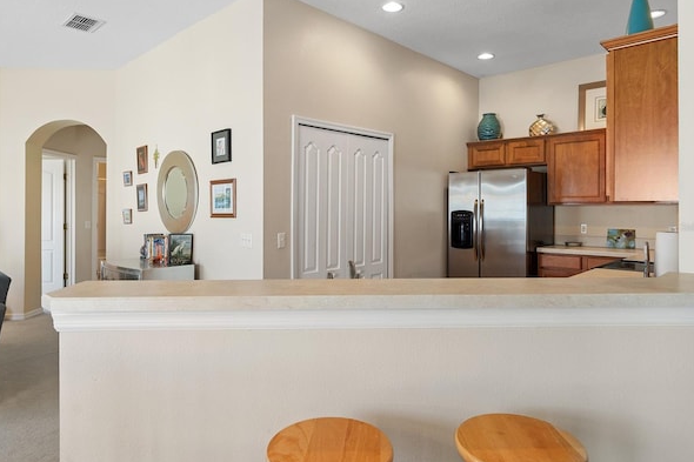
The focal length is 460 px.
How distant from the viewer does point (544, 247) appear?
4.60 metres

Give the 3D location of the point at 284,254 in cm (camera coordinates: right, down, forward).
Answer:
(-46, 17, 338)

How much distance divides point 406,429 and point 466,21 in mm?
3464

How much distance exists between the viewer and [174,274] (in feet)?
12.2

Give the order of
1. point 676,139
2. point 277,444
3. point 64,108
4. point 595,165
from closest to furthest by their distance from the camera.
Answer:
point 277,444 < point 676,139 < point 595,165 < point 64,108

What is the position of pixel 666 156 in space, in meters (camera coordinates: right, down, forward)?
(1.47, -0.34, 2.11)

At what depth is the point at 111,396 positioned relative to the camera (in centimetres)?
135

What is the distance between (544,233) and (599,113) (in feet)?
4.34

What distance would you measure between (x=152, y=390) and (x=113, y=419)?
14 centimetres

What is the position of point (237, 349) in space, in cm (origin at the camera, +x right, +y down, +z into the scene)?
(-32, 35, 135)

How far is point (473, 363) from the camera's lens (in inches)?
54.0

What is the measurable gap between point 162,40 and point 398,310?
3.99 m

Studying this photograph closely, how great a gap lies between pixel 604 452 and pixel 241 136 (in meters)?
2.90

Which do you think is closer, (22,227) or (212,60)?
(212,60)

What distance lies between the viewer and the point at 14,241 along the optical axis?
5261mm

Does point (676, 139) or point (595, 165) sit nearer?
point (676, 139)

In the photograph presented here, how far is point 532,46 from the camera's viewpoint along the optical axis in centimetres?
438

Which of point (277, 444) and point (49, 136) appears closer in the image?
point (277, 444)

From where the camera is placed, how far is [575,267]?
438cm

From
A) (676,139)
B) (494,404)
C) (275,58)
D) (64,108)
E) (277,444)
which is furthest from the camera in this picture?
(64,108)

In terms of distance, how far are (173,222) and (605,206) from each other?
4262mm

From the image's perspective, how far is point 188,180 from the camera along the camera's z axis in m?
3.97

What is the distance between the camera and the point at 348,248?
388 cm
